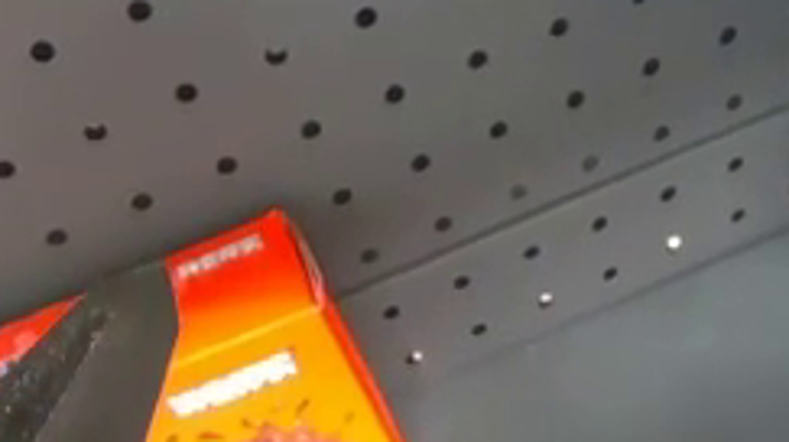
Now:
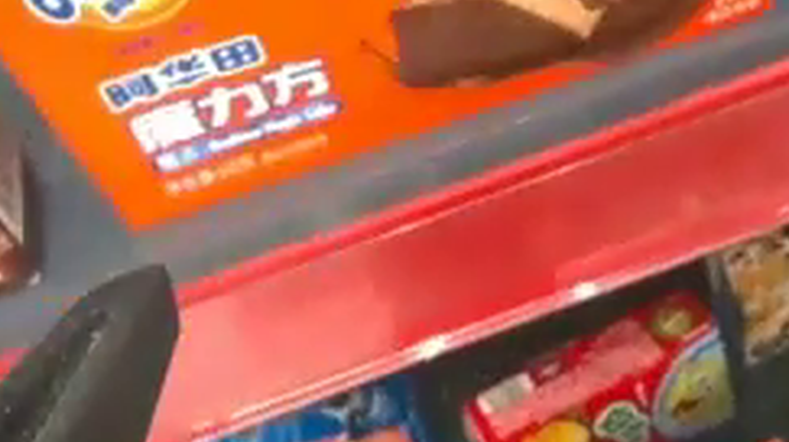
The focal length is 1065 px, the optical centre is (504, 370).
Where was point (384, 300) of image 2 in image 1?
out of view
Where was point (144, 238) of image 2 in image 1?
out of view
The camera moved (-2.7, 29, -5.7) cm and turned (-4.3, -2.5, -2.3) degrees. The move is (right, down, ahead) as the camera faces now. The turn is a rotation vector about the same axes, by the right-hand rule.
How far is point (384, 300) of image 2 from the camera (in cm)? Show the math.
Match in image 1: out of view, so can't triangulate
Estimated depth ≈ 26.3 cm
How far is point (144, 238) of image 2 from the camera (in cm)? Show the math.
Match in image 1: out of view, so can't triangulate
Estimated depth ≈ 26.9 cm
